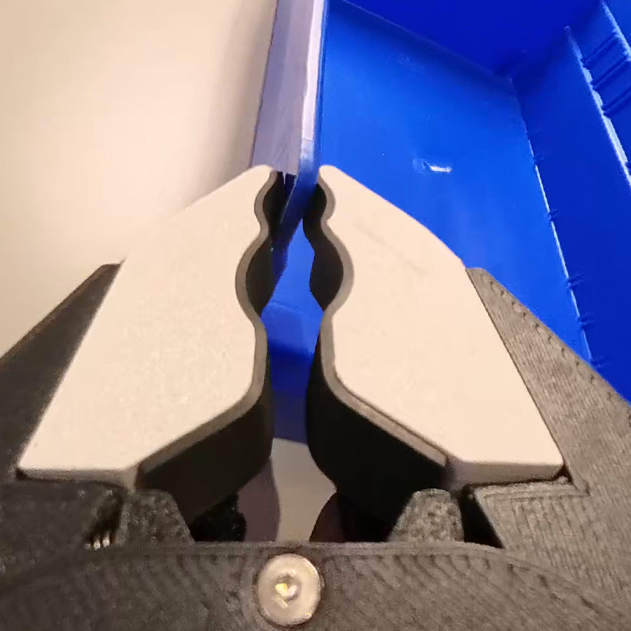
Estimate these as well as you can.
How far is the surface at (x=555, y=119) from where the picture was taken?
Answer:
About 33.6 cm from the camera.
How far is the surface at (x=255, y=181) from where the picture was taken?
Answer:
About 11.4 cm from the camera.
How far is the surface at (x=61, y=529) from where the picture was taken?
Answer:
About 6.3 cm from the camera.
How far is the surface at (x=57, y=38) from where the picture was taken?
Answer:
About 21.9 cm from the camera.
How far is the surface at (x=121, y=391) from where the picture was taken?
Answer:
About 7.5 cm from the camera.
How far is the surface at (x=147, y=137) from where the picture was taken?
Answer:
About 22.0 cm from the camera.
